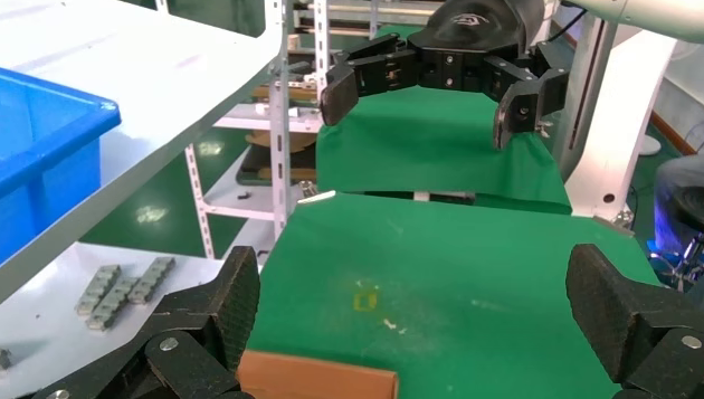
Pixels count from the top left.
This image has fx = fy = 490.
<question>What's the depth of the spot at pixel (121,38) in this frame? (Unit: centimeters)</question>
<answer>68.8 centimetres</answer>
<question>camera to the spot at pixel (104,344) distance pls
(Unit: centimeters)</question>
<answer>74.3 centimetres</answer>
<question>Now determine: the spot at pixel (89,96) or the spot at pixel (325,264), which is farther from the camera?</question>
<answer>the spot at pixel (325,264)</answer>
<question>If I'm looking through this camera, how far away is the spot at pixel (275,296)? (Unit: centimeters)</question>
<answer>67.2 centimetres</answer>
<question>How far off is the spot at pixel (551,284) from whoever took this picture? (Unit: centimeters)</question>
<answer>70.2 centimetres</answer>
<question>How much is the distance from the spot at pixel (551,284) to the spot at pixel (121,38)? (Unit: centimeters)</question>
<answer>70.0 centimetres</answer>
